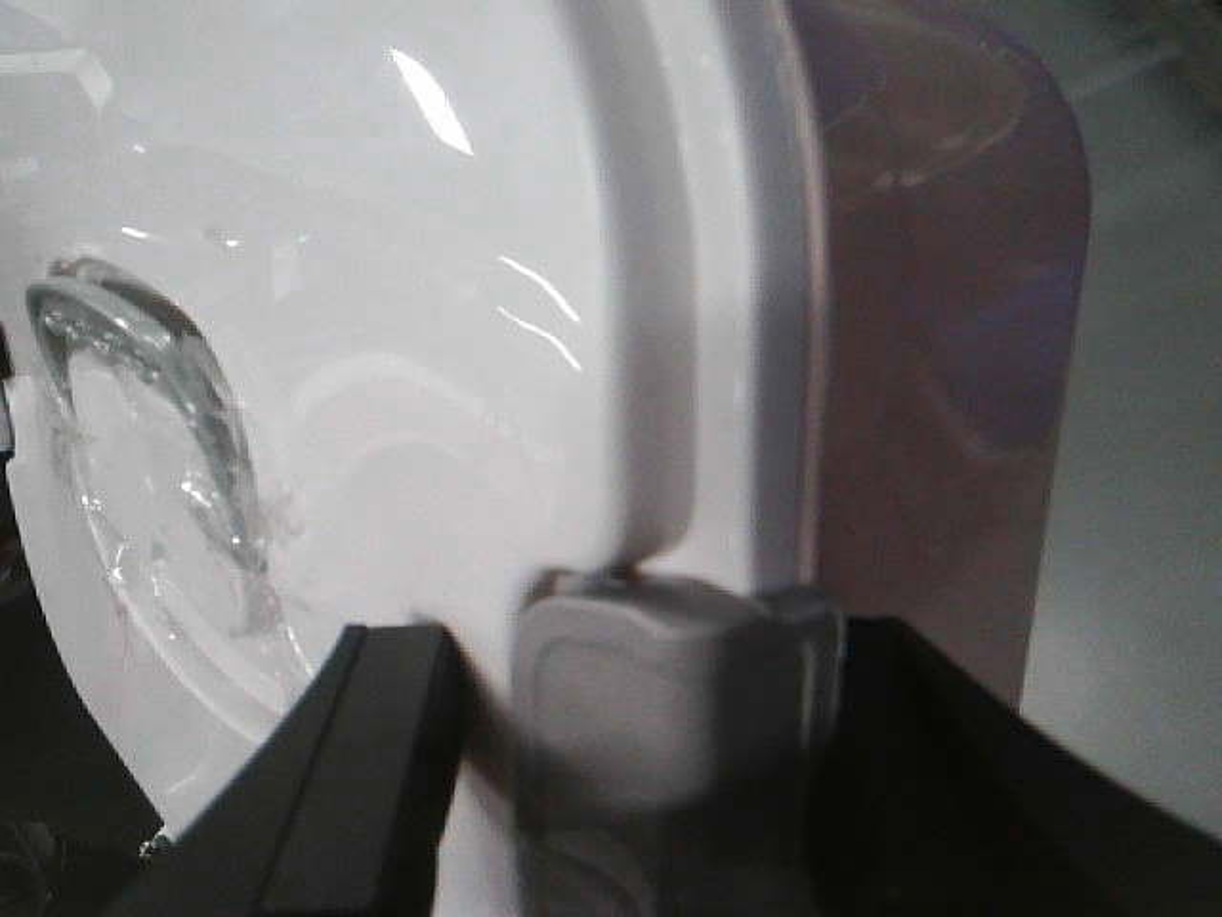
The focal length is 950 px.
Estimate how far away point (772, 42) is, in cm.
8.6
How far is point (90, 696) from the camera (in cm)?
30.0
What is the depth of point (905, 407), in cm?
10.5
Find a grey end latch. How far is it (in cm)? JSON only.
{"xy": [676, 698], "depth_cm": 8.2}
